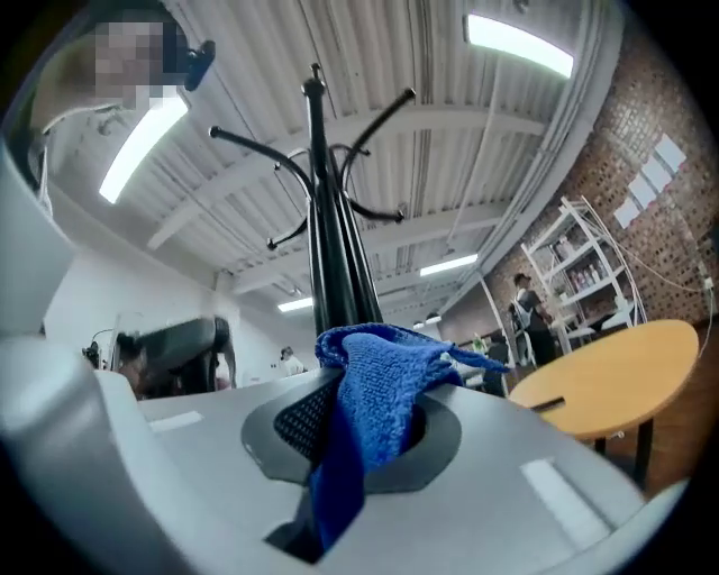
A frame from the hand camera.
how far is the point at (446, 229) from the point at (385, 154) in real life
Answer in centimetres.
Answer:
151.9 cm
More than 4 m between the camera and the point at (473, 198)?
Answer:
no
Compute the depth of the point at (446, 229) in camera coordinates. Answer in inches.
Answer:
97.7 in
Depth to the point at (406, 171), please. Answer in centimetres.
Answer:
185.1 cm
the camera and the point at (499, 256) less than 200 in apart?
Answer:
yes
